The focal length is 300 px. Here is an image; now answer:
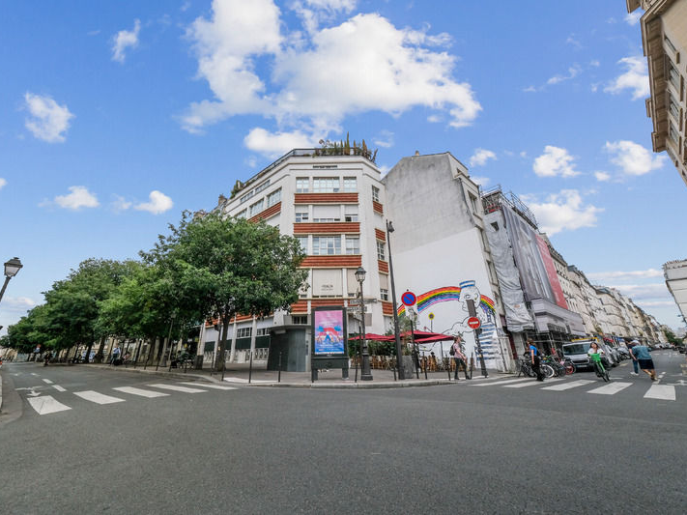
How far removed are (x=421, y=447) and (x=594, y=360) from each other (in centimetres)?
1238

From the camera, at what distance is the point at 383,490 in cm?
257

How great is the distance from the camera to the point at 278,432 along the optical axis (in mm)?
4523

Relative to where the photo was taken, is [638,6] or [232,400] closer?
[232,400]

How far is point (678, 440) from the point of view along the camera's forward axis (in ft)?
13.1

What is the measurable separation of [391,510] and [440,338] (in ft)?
56.4

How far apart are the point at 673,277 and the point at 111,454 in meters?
100

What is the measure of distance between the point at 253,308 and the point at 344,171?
57.7ft

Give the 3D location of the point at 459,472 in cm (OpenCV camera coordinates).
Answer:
(111, 206, 293)

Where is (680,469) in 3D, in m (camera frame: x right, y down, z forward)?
(3.26, 2.04, 3.03)

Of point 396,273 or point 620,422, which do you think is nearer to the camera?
point 620,422

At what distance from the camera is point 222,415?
5727 millimetres

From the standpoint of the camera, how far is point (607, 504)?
2308 mm

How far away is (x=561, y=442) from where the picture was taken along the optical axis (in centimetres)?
398

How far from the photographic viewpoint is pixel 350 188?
96.2 ft

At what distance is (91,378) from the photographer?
15.2 meters

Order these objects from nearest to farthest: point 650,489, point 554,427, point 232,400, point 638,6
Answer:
point 650,489 < point 554,427 < point 232,400 < point 638,6

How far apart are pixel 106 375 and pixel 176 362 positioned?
4.36m

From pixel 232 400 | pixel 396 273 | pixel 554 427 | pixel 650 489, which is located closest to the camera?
pixel 650 489

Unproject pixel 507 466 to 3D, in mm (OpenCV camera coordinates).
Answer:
(1654, 2103, 3103)

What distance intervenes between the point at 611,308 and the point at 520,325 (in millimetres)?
71930

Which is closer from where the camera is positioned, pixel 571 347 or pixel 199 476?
pixel 199 476

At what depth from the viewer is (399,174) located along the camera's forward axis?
32.2 m
